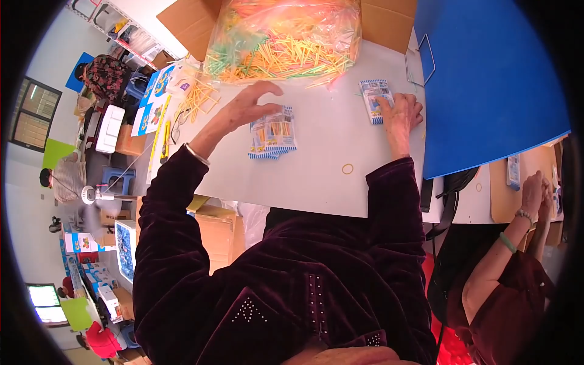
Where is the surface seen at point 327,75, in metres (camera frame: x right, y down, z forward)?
(0.086, -0.254, 0.388)

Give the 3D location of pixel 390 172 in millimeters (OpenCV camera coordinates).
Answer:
(170, -16, 289)

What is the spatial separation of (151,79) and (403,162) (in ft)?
5.043

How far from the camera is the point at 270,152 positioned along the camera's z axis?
1.252ft

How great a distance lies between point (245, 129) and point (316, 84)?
0.650 feet

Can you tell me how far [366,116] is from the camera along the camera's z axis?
360 millimetres

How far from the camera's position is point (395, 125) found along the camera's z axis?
0.937 ft

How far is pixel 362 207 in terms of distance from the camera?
0.338 metres

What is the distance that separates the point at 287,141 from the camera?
15.16 inches

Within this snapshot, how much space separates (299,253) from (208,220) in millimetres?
405

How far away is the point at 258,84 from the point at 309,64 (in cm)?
17.9

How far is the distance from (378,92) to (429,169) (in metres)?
0.200

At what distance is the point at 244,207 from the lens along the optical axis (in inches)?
44.43

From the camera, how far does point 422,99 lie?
0.336 metres

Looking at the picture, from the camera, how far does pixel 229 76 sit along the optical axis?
41.2cm

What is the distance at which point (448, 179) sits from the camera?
282 mm

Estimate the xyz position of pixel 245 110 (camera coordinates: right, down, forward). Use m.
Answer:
(-0.071, -0.109, 0.269)
